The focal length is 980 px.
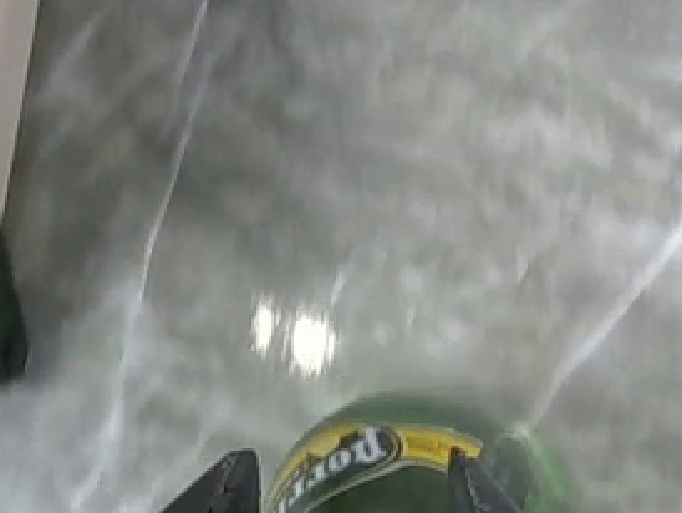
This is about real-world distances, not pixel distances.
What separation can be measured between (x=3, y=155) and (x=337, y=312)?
0.121 metres

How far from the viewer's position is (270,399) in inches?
12.35

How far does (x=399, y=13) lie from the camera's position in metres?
0.333

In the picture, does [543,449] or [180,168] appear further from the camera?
[180,168]

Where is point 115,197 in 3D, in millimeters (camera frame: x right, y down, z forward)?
(-75, -19, 333)

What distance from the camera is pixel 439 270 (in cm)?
31.5

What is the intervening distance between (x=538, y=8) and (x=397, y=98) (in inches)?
2.16

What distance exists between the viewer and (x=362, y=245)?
320 millimetres

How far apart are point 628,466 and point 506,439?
39 mm

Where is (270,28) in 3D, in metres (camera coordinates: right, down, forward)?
(-0.023, -0.075, 0.338)

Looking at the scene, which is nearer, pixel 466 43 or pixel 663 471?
pixel 663 471

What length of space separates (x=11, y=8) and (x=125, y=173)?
62 mm

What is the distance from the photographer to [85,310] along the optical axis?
327 mm

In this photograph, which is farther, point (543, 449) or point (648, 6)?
point (648, 6)

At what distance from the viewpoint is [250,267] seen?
32.3cm

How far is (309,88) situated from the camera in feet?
1.089

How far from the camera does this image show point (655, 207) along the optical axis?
310 mm

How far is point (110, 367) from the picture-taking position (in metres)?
0.323

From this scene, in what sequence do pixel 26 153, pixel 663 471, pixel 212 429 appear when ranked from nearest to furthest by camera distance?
pixel 663 471 → pixel 212 429 → pixel 26 153

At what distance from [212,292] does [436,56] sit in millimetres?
107

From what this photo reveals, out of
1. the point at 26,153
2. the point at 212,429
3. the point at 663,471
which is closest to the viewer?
the point at 663,471

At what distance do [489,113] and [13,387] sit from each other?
18.0 centimetres

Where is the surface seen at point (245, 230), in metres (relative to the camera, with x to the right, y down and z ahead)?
(-0.031, -0.008, 0.326)
